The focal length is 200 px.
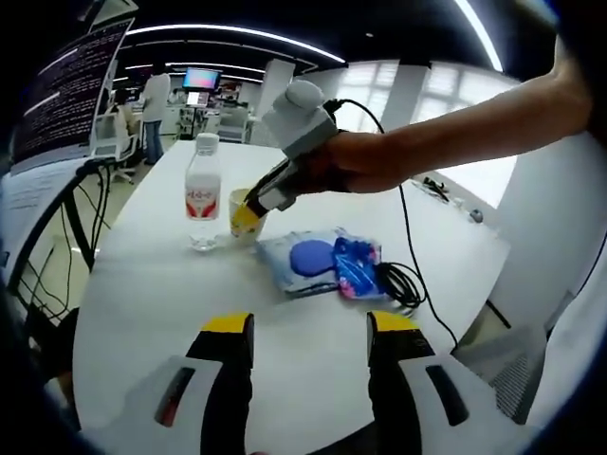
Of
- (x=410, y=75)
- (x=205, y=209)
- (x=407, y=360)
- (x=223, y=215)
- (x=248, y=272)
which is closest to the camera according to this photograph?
(x=407, y=360)

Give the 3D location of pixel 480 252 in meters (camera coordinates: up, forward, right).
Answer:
(-0.122, 0.670, 0.781)

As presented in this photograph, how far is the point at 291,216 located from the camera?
468 mm

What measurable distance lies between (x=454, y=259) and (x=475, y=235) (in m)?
0.620

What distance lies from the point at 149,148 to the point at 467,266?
3.461m

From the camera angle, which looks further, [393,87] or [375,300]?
[393,87]

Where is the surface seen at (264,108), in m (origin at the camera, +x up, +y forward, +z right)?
(3.370, 4.947, -1.327)

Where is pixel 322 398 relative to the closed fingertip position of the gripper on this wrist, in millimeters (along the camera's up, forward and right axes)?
(-134, 31, 16)

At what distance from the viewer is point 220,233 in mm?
341

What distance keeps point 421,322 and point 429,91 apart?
3.368 m

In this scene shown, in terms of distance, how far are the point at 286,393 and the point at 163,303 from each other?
0.182 metres

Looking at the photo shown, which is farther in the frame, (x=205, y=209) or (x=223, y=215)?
(x=223, y=215)

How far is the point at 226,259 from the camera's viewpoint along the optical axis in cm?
29.5

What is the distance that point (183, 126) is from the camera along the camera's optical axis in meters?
3.086

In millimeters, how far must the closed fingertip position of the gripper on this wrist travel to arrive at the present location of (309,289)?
162

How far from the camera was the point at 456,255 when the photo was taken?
0.555 m

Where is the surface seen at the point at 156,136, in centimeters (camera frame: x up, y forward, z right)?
(130.7, 205.5, -222.7)

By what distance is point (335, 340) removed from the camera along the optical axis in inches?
8.93

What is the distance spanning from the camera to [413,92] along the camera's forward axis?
2.433 metres

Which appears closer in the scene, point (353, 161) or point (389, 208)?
point (353, 161)

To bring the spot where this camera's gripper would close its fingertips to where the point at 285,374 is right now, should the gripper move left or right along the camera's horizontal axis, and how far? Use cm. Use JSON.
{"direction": "left", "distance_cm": 2.5}

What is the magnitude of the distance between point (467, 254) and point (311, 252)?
653mm

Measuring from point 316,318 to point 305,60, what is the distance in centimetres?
625.1

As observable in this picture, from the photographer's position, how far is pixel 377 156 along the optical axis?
0.609 ft

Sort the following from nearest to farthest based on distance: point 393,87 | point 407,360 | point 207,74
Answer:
point 407,360 → point 207,74 → point 393,87

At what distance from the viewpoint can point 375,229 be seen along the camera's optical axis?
533mm

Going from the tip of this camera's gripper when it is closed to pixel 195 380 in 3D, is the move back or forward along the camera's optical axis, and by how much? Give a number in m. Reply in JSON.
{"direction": "back", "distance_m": 0.080}
